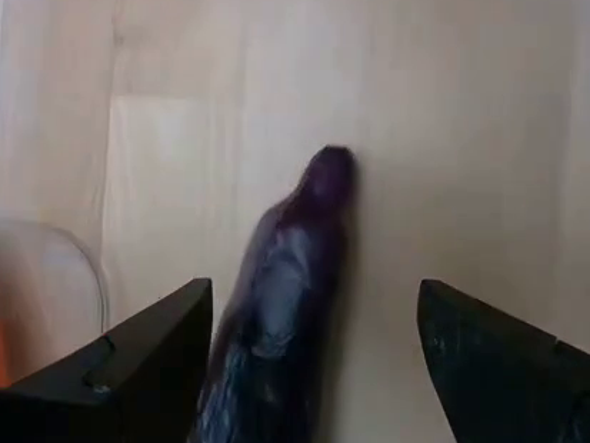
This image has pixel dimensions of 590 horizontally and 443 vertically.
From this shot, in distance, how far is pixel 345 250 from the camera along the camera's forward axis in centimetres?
12.5

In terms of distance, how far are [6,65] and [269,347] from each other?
0.143 m

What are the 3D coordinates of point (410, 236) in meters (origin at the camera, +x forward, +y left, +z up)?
(0.134, -0.033, -0.004)

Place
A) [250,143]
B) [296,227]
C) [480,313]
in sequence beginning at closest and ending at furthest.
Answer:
[480,313] → [296,227] → [250,143]

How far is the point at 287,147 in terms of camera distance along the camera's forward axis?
0.466 feet

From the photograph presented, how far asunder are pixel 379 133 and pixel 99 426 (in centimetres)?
10.8

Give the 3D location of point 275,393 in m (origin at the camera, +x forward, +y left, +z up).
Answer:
(0.113, 0.005, -0.042)

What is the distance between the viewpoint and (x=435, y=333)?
0.097 metres

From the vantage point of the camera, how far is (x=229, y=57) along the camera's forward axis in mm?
146

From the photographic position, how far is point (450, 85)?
0.132 metres

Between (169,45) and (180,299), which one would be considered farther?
(169,45)

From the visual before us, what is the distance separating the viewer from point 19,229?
0.163m

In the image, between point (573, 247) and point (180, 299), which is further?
point (573, 247)

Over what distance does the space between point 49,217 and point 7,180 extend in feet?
0.075

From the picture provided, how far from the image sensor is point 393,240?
0.135m

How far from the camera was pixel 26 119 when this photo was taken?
16.3 cm

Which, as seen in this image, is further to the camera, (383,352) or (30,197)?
(30,197)

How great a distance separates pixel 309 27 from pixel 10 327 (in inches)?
5.77

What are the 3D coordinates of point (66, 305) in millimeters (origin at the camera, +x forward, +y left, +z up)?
(158, 80, -29)

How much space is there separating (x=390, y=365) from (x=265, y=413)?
0.042 meters

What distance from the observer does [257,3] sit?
0.144 m

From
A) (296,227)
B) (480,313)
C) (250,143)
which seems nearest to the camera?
(480,313)

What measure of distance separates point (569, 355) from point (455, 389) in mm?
25
